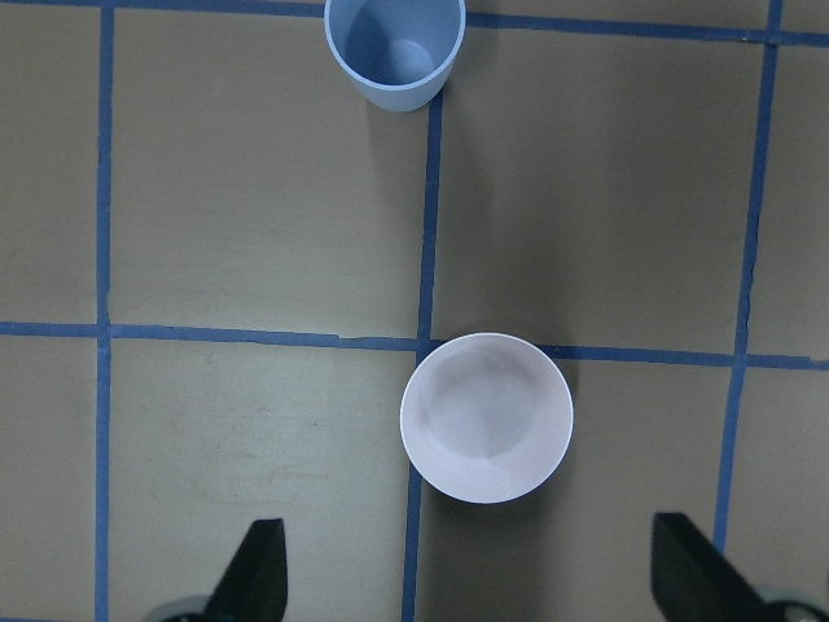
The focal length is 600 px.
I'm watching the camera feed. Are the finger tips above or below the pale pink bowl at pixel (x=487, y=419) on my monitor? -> below
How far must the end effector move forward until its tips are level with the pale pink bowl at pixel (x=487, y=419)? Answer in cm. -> 29.0
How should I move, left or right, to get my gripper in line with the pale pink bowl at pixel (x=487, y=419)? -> right
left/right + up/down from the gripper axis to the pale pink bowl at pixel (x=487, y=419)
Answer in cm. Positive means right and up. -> (3.8, -5.6)
